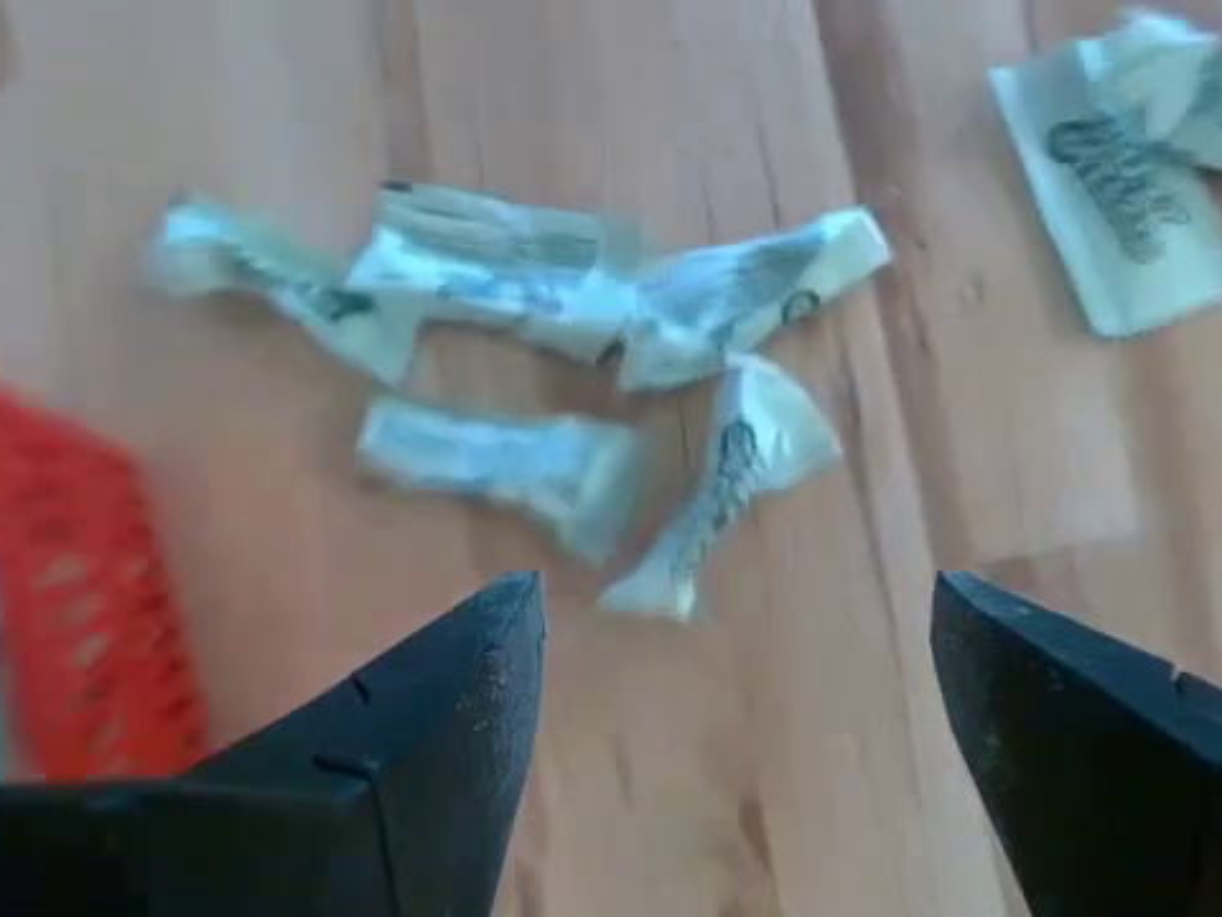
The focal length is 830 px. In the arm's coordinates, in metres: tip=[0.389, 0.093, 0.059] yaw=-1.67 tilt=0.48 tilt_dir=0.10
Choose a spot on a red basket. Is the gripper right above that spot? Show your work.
Red basket: pixel (92, 734)
Going straight down, the gripper lands at: (753, 585)
Gap right in the image: about -0.106 m
Gap up in the image: about -0.024 m
Image right, in the arm's axes = (cos(yaw), sin(yaw)) = (cos(-1.67), sin(-1.67)) = (-0.099, -0.995)
Image up, in the arm's axes = (-sin(yaw), cos(yaw)) = (0.995, -0.099)
Move = gap right * image right + gap up * image up = -0.106 * (-0.099, -0.995) + (-0.024) * (0.995, -0.099) = (-0.013, 0.108) m
New position = tip + move = (0.389, 0.093) + (-0.013, 0.108) = (0.376, 0.201) m
Distance to move = sqrt((-0.013)^2 + 0.108^2) = 0.109 m
Lined up (within 0.02 m)? 0.109 >= 0.02, so no
